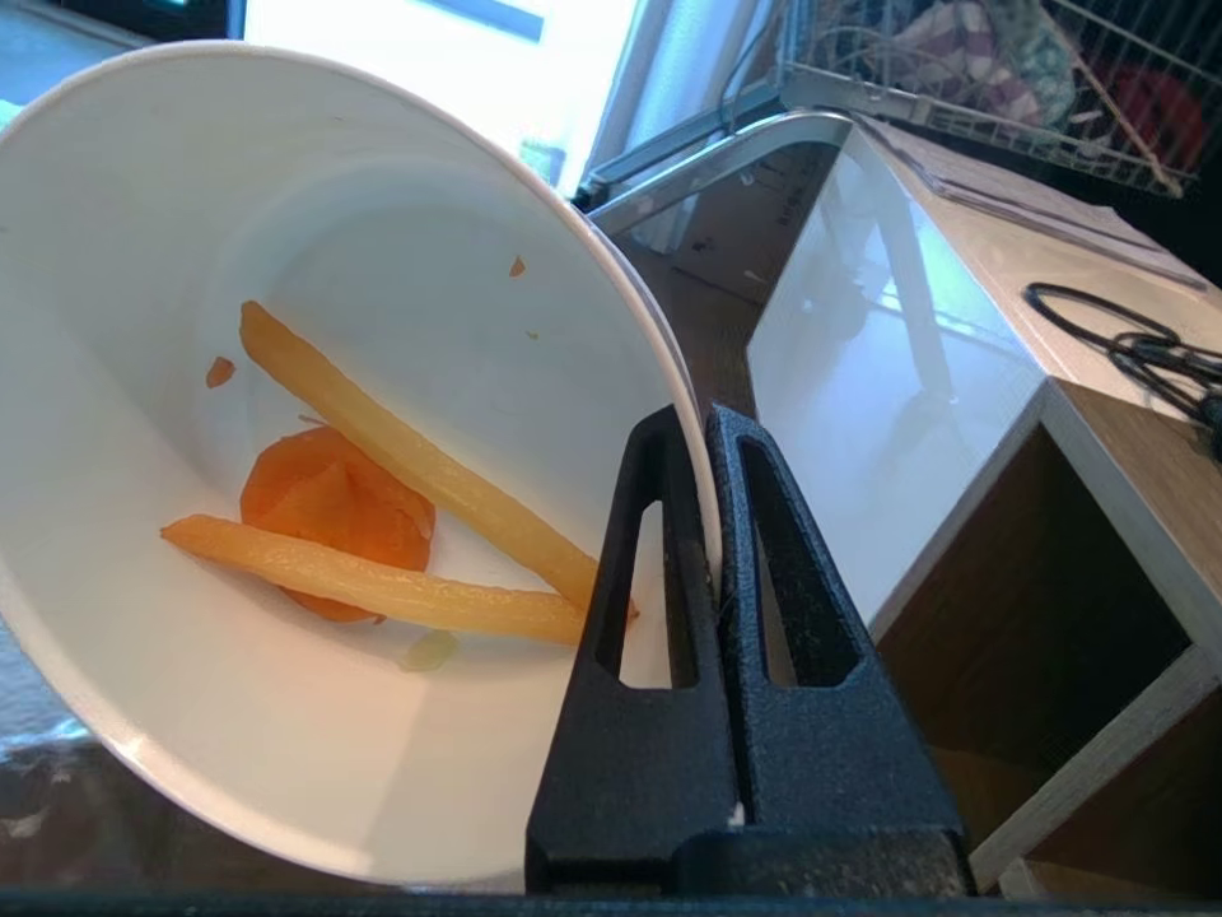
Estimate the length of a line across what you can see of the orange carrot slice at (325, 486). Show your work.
Actual size ≈ 3.7 cm
Edges: (255, 466), (434, 518)
Apparent size = √((434 − 255)² + (518 − 466)²) = 186 px
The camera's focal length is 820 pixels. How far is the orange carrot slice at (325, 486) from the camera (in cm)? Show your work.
Depth = focal length × actual size / apparent size = 820 × 3.7 / 186 = 16.3 cm
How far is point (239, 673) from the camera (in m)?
0.153
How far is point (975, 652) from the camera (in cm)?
55.0
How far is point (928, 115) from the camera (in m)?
0.868
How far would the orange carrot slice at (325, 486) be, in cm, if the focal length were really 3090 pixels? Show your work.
Depth = focal length × actual size / apparent size = 3090 × 3.7 / 186 = 61.5 cm
